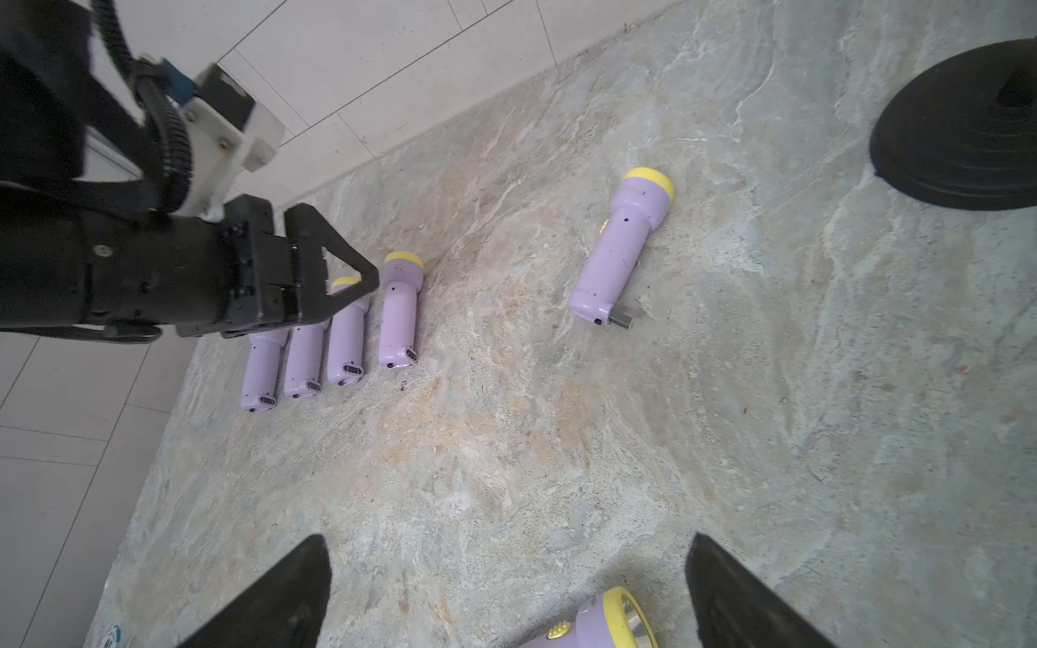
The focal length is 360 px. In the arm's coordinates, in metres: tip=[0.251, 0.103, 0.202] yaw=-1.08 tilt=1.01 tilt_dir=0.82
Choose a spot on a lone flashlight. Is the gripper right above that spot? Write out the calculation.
Lone flashlight: pixel (619, 247)
Going straight down, the gripper lands at: (634, 547)
Gap right in the picture: about 0.027 m (as if seen from straight overhead; perspective puts the point's pixel left of the landing spot)
Gap up in the picture: about 0.205 m
Picture right, in the arm's axes = (cos(yaw), sin(yaw)) = (cos(-1.08), sin(-1.08)) = (0.471, -0.882)
Picture up, in the arm's axes = (-sin(yaw), cos(yaw)) = (0.882, 0.471)
Move = gap right * picture right + gap up * picture up = 0.027 * (0.471, -0.882) + 0.205 * (0.882, 0.471) = (0.194, 0.073) m
Goal = tip + move = (0.251, 0.103) + (0.194, 0.073) = (0.445, 0.176) m
Length of the move = sqrt(0.194^2 + 0.073^2) = 0.207 m
Lined up (within 0.02 m)? 0.207 >= 0.02, so no
